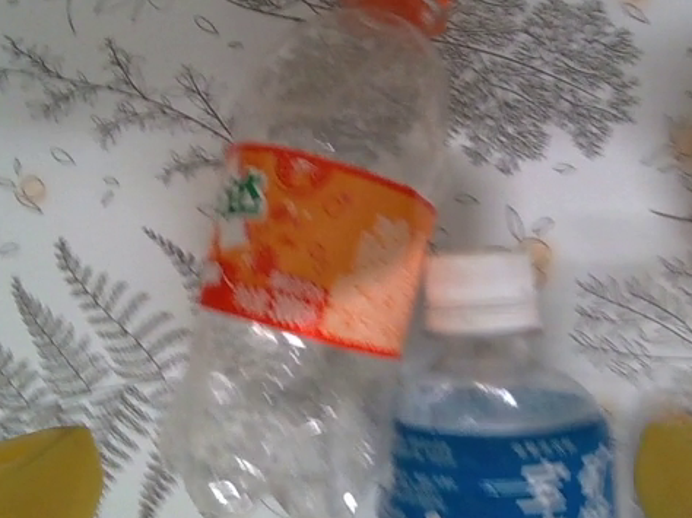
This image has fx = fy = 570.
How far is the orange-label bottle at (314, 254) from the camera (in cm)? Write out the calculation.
Physical span ≈ 4.1 cm
Opposite edges: (294, 334), (339, 162)
Span in pixels = √((339 - 294)² + (334 - 162)²) = 178 px
Distance = focal length × physical span / span in pixels = 570 × 4.1 / 178 = 13.1 cm
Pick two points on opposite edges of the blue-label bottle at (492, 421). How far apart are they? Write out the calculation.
Physical span ≈ 5.1 cm
Opposite edges: (396, 421), (605, 421)
Span in pixels = 605 - 396 = 209 px
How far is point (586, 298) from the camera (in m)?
0.184
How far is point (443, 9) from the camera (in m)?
0.156
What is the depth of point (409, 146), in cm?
13.6
